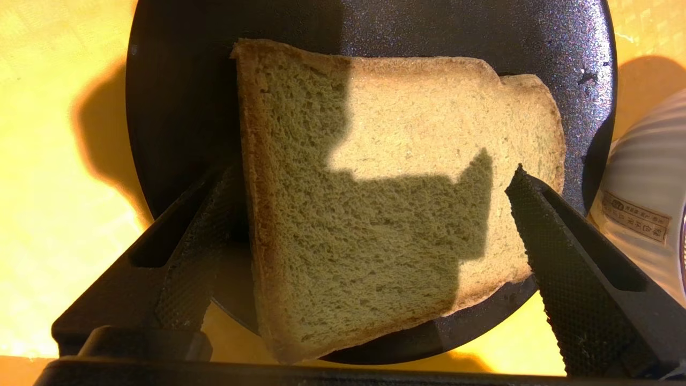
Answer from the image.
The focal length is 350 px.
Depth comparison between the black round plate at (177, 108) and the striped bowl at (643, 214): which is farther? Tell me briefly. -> Looks like the striped bowl.
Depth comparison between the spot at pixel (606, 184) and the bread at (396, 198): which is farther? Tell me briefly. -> Looks like the spot at pixel (606, 184).
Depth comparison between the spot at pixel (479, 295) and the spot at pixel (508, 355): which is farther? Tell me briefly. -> Looks like the spot at pixel (508, 355).
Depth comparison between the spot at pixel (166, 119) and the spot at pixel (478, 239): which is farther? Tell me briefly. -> Looks like the spot at pixel (478, 239).
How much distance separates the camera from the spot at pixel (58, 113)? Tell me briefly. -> Roughly 0.102 meters from the viewpoint.
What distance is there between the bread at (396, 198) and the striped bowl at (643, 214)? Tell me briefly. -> They're about 0.106 meters apart.
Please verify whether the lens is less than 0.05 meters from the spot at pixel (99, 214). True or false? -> False.
